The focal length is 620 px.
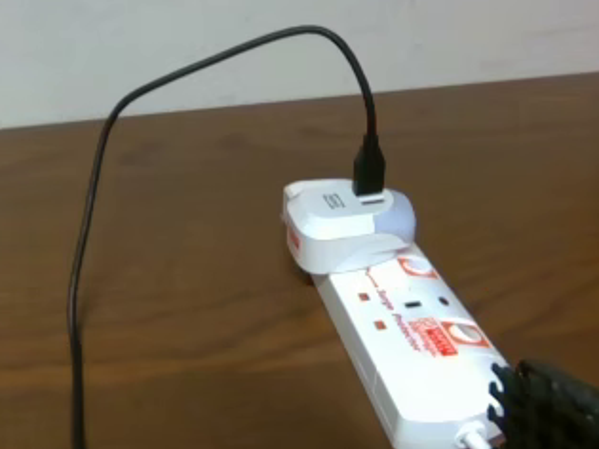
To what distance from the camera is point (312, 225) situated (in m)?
0.344

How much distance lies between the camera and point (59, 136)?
556 millimetres

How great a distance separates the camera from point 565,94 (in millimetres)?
655

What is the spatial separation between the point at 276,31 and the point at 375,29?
0.099 meters

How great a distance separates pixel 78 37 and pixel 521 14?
0.439 m

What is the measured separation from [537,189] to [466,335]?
21.4 cm

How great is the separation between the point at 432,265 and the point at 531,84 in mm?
346

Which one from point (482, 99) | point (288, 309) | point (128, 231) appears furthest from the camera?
point (482, 99)

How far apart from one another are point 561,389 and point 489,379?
221 mm

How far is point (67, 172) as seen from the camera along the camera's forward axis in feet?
1.627

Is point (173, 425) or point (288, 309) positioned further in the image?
point (288, 309)

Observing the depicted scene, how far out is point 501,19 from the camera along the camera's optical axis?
656 mm

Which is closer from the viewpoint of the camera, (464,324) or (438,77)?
(464,324)

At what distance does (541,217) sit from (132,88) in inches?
14.54

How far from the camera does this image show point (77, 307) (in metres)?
0.352

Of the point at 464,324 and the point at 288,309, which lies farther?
the point at 288,309

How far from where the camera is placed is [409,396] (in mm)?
290

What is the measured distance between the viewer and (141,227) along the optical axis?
16.98 inches

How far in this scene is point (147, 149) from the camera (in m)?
0.537

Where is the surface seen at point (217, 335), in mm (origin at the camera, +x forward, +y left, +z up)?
(345, 46, -62)

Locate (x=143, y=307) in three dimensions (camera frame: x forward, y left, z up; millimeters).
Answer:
(361, 93, -50)

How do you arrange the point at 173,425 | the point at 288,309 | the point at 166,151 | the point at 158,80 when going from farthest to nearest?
the point at 158,80
the point at 166,151
the point at 288,309
the point at 173,425

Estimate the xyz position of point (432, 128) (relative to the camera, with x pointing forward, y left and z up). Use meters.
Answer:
(0.581, -0.115, 0.086)
